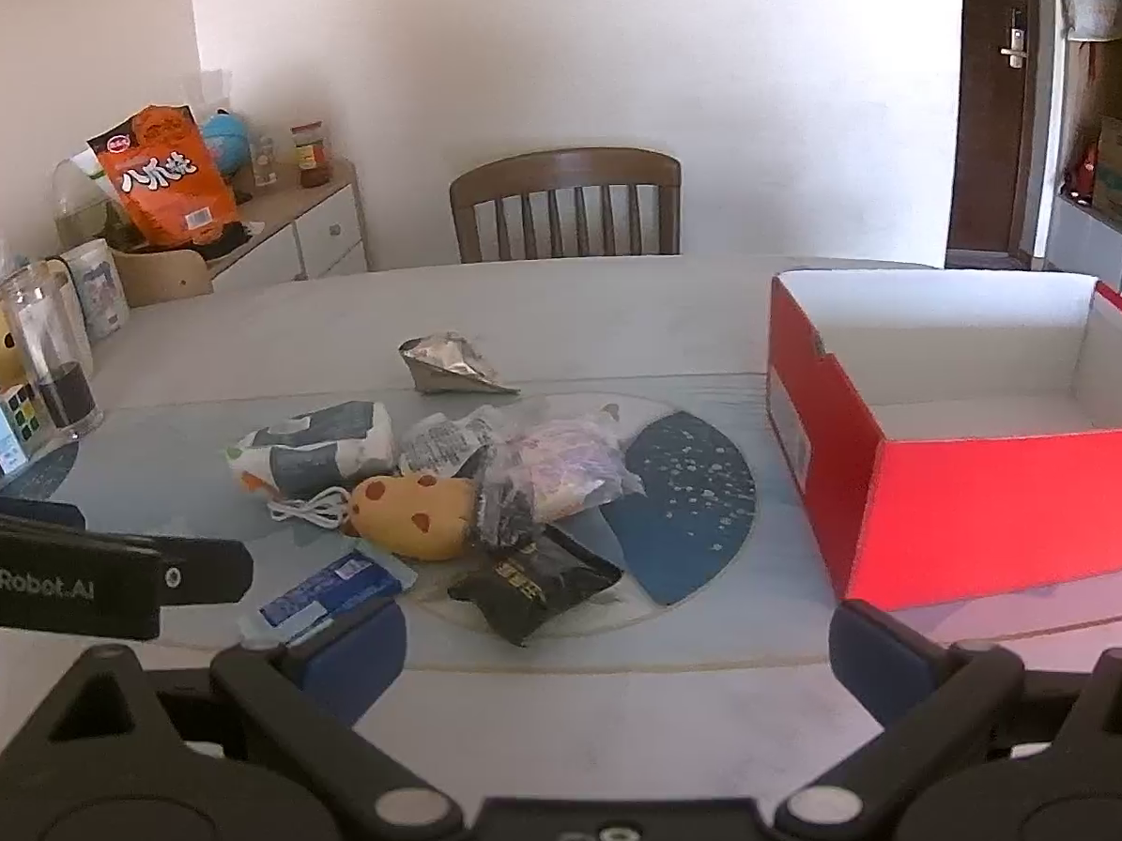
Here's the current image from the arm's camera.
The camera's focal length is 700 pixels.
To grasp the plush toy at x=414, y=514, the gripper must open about 45 millimeters.
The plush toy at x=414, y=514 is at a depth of 359 millimeters.
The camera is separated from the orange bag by 749 millimeters.
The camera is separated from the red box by 279 millimeters.
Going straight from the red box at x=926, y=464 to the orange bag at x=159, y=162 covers 978 millimeters.
